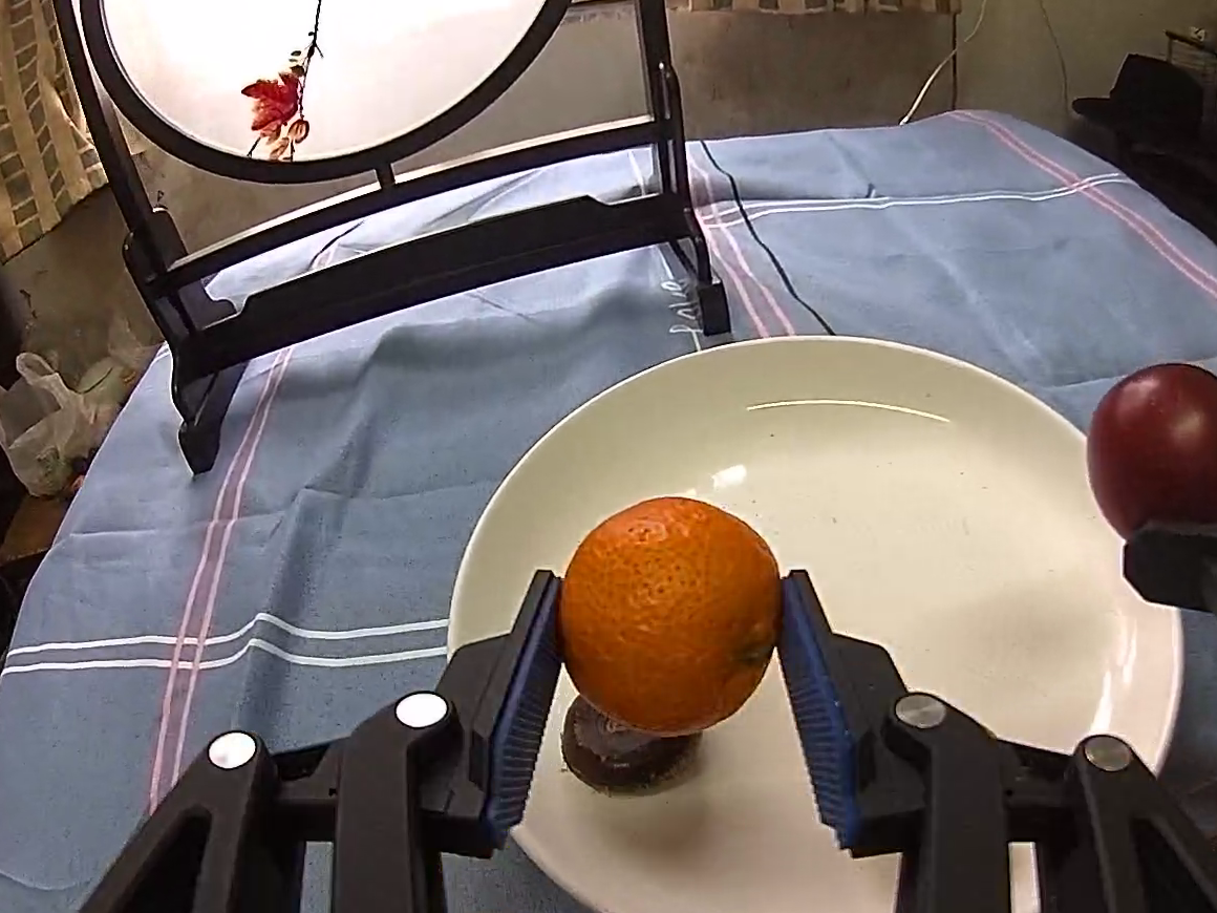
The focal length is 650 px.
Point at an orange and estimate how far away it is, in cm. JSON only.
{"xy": [670, 614], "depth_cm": 10.2}
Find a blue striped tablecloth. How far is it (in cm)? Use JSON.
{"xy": [994, 234], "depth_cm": 42.2}
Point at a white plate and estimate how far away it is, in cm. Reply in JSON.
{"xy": [941, 496], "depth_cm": 25.2}
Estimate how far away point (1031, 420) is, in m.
0.244
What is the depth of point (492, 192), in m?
0.532
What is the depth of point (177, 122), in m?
0.255
